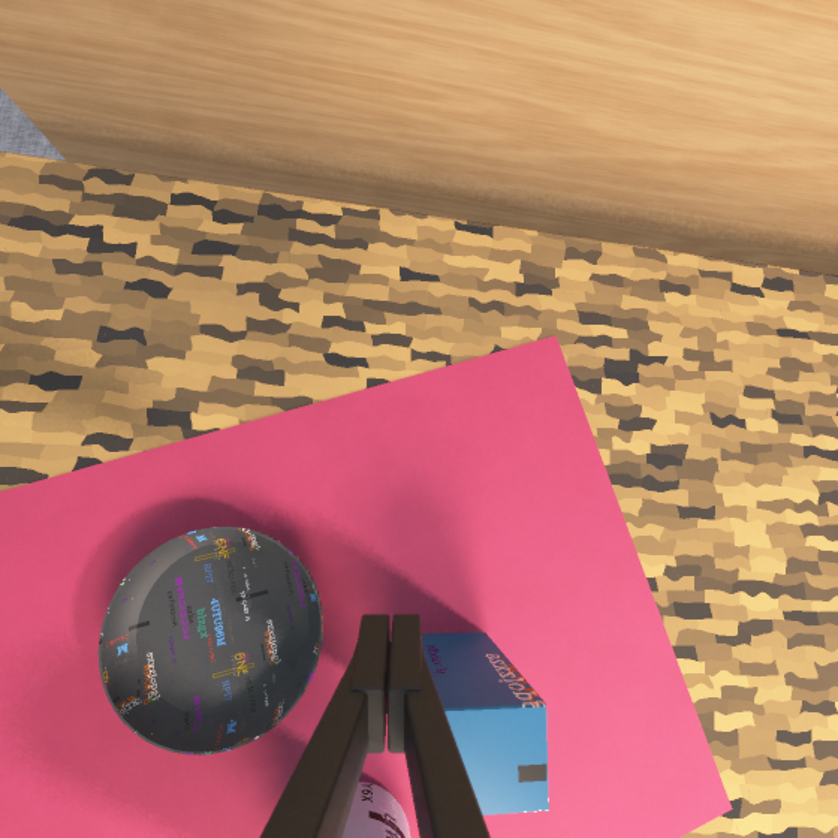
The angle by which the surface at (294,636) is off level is 0 deg.
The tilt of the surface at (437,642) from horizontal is 90 deg.
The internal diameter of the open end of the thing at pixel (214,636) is 12 cm.
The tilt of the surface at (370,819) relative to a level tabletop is 90 deg.
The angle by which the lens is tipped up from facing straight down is 12 deg.
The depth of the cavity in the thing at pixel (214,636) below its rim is 2 cm.
